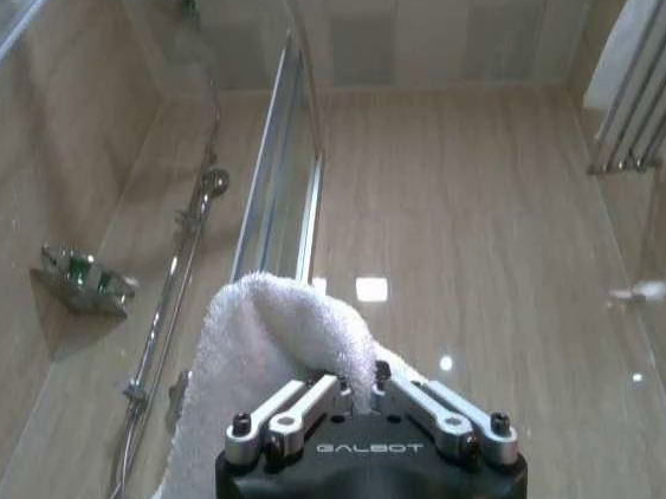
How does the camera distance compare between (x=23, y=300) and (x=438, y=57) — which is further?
(x=438, y=57)

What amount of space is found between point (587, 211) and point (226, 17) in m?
1.53

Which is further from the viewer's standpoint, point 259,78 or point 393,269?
point 259,78

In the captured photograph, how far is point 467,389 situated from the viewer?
3.717 feet

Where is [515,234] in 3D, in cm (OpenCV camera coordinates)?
(65.3, -4.0, 135.6)

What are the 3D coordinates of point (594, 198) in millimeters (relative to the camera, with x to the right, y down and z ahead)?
(963, -142, 1385)

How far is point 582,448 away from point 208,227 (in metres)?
1.34

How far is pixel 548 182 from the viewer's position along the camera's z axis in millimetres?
1440

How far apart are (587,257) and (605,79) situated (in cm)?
50.3

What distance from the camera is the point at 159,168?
1.68 metres

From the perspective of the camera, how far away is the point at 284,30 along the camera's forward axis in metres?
1.61

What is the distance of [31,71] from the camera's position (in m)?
1.23

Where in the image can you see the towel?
(270, 347)

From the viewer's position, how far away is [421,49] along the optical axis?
1.61 meters

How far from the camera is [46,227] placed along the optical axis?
4.197ft

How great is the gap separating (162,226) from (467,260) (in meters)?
1.17

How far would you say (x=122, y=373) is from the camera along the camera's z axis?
1259mm

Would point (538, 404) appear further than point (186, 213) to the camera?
No
